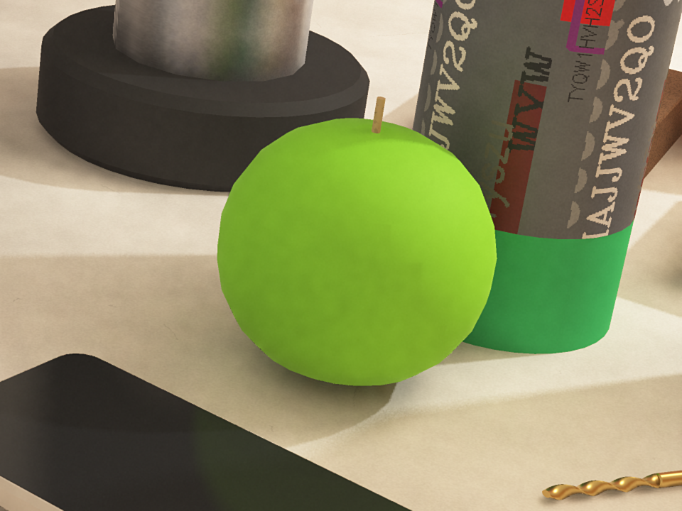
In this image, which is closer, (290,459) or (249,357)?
(290,459)

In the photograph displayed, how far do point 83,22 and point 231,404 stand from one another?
24.6cm

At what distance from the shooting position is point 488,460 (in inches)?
19.30

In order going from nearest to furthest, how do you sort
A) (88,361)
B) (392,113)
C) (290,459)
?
(290,459) → (88,361) → (392,113)

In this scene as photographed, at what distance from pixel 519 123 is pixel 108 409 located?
15.2 cm

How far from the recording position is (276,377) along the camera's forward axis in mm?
517

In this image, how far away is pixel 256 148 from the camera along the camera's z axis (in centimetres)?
63.7

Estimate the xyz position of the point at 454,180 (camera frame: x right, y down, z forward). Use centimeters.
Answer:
(3.2, -2.1, 49.4)

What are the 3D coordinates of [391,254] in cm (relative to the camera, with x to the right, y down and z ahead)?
(1.4, 0.0, 47.6)

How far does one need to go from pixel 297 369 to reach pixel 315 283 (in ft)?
0.12

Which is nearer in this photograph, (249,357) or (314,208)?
(314,208)

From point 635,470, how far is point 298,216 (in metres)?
0.12

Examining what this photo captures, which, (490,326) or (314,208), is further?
(490,326)

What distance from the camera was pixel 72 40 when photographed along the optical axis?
0.67 metres

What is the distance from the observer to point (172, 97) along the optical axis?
628 mm

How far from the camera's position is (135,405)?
473mm

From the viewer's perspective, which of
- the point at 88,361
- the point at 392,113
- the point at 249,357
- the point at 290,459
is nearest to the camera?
the point at 290,459

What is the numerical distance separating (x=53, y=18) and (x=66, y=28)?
0.13 meters

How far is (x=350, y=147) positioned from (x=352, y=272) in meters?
0.04

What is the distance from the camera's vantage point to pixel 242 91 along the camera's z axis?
0.64 metres

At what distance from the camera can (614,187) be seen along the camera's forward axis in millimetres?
543

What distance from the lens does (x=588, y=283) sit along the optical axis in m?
0.55

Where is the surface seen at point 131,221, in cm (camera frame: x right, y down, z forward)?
(-7.3, -1.2, 60.8)
